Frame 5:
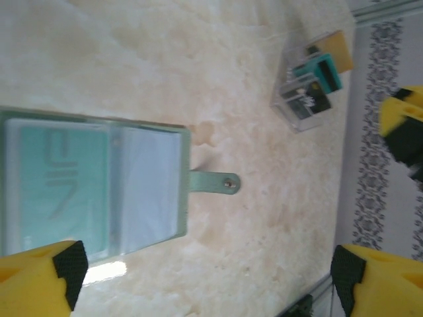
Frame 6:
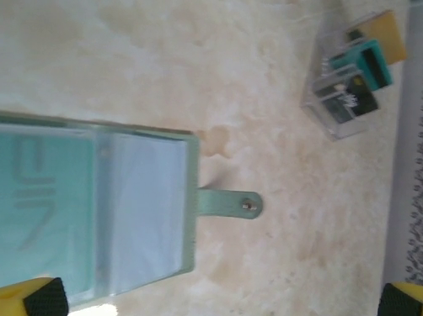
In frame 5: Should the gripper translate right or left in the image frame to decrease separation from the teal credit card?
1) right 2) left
2
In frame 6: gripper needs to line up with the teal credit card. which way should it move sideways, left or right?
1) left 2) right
1
